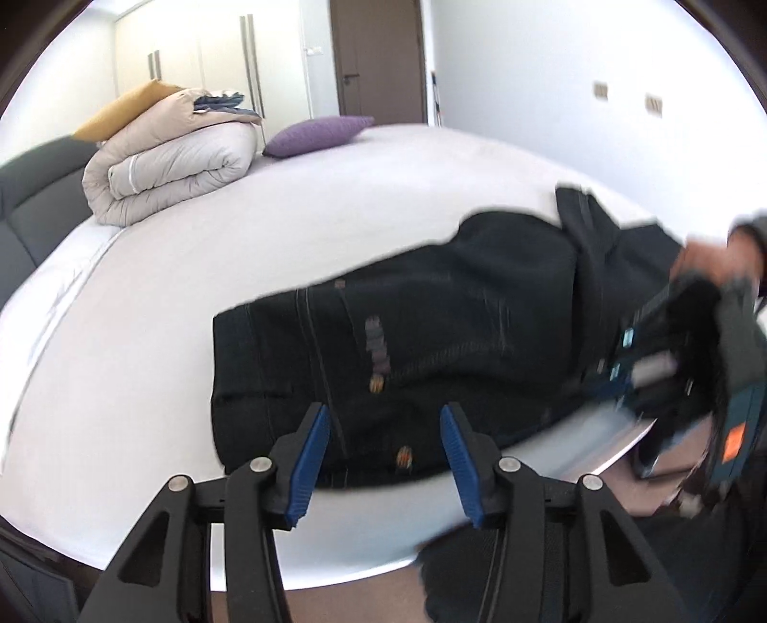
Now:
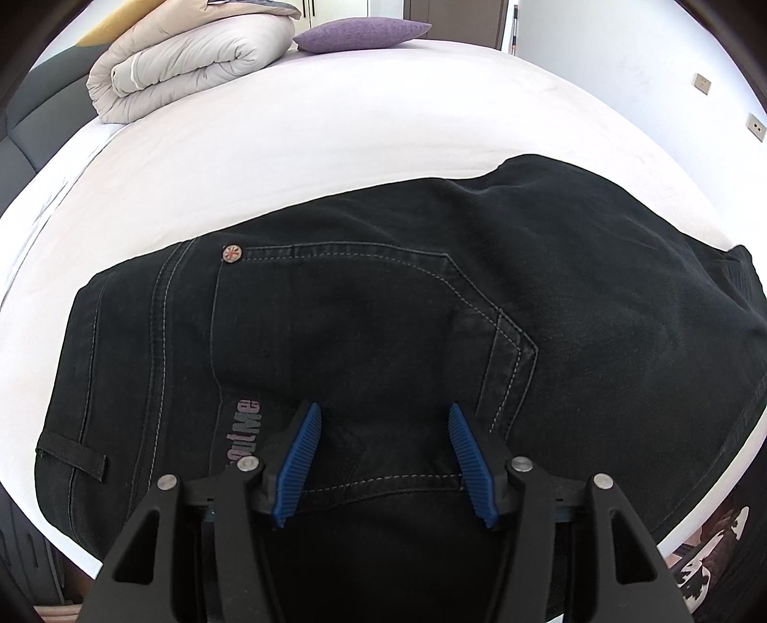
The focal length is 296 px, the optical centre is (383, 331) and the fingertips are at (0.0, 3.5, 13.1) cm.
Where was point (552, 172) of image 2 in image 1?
[495, 220]
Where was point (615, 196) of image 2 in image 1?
[542, 226]
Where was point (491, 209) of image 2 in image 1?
[474, 258]
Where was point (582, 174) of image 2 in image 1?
[513, 216]
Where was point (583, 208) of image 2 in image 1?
[527, 239]
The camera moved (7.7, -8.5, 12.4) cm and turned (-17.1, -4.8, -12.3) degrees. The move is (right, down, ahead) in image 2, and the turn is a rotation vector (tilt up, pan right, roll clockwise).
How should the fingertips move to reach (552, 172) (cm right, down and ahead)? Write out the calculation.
In image 1: (495, 220)
Lens distortion: too large to triangulate
Estimated depth ≈ 17.8 cm
Right of the camera ≈ 13.1 cm
Down from the camera ≈ -12.4 cm
Offset = (right, down, depth) - fingertips = (13.1, -12.4, 17.8) - (0.0, 3.5, 13.1) = (13.1, -15.9, 4.7) cm
Would the fingertips close on that exact spot? no
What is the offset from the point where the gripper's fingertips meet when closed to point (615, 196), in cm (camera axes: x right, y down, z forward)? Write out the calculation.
In image 1: (542, 226)
Lens distortion: too large to triangulate
Estimated depth ≈ 17.8 cm
Right of the camera ≈ 20.2 cm
Down from the camera ≈ -11.8 cm
Offset = (right, down, depth) - fingertips = (20.2, -11.8, 17.8) - (0.0, 3.5, 13.1) = (20.2, -15.3, 4.7) cm
Would the fingertips close on that exact spot? no
